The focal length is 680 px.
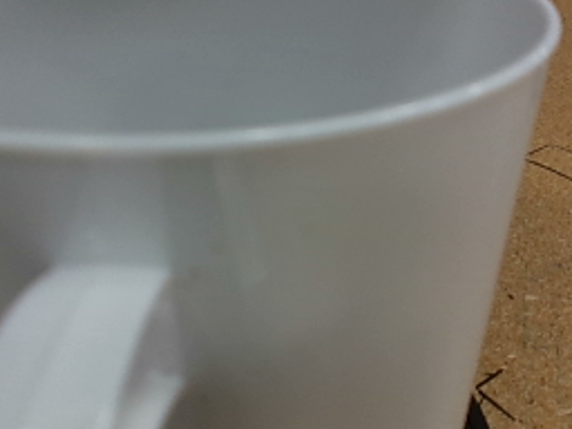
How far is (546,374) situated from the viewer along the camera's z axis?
247 millimetres

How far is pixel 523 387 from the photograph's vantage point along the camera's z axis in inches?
9.56

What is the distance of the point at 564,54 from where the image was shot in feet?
1.642

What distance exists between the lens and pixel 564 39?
1.722 feet

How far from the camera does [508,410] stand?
23.5 cm

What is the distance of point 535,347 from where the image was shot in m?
0.258

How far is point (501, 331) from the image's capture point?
0.266 metres
